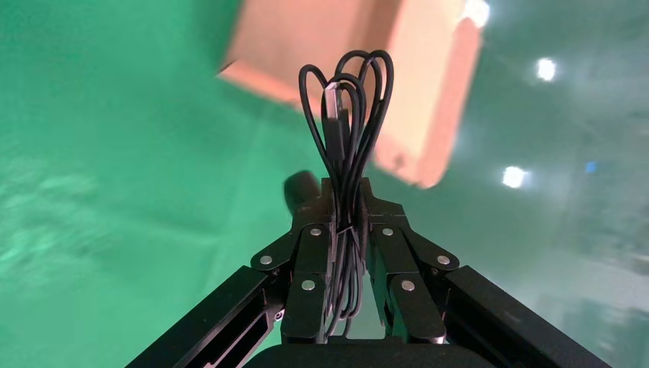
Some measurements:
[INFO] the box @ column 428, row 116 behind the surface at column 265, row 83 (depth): 13 centimetres
